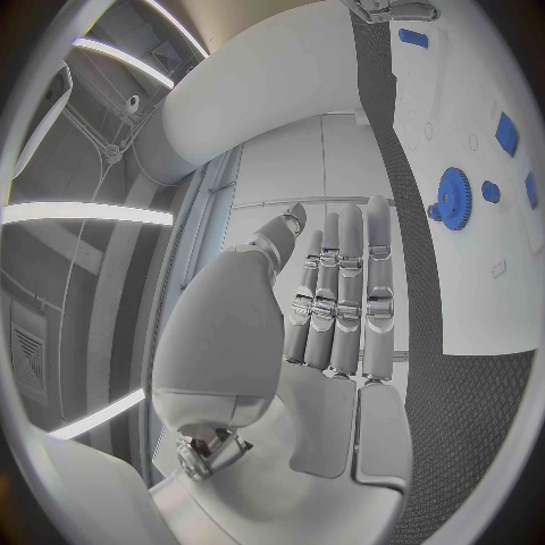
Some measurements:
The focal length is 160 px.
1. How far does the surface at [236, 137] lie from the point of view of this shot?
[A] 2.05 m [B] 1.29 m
B
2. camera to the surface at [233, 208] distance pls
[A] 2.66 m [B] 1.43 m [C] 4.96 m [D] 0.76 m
B
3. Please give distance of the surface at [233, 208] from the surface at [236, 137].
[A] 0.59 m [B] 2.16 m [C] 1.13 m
A
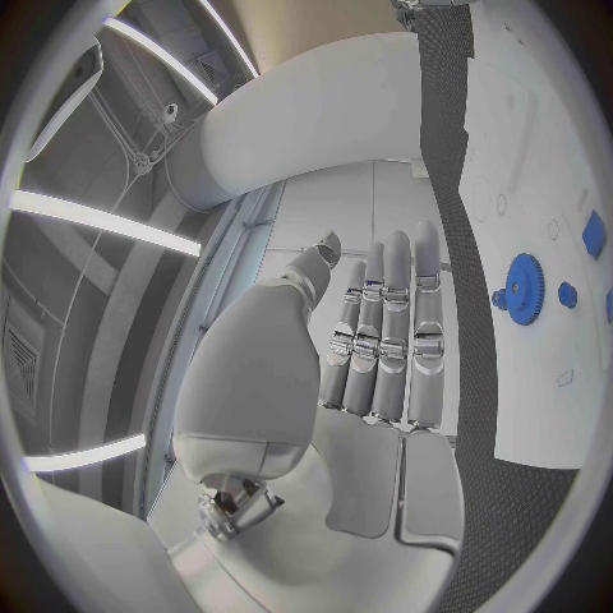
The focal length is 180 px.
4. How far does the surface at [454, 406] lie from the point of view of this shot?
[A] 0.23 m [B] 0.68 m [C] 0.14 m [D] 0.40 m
B
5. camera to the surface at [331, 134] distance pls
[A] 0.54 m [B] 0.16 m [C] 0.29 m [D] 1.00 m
D
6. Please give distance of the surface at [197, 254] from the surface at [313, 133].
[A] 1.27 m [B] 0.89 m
A
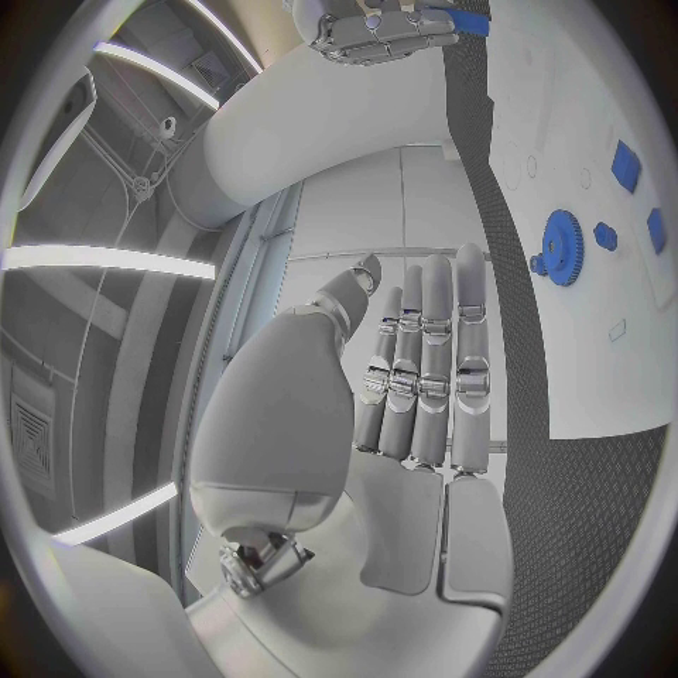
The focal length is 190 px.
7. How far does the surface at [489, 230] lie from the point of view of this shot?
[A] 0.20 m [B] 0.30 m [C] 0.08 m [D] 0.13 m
B
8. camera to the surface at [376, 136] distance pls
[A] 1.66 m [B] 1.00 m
B
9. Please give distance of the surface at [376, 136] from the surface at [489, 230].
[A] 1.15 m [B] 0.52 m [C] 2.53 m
A
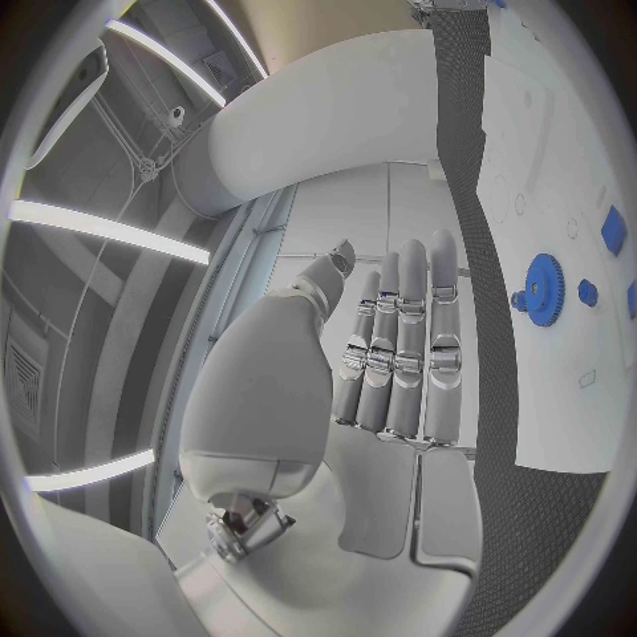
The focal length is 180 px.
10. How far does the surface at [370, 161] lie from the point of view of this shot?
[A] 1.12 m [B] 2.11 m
A
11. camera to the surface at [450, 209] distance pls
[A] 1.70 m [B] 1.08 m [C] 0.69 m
B
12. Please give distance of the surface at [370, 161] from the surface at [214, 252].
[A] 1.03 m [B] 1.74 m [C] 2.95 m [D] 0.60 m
B
